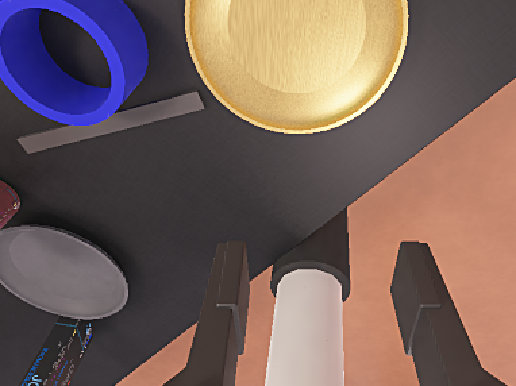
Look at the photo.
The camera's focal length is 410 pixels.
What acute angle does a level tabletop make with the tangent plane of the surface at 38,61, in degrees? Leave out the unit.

90

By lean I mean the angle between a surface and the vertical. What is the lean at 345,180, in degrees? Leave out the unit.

90

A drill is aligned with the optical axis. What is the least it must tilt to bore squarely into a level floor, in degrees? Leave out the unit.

40

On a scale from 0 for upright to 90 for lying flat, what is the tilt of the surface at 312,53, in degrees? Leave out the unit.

90

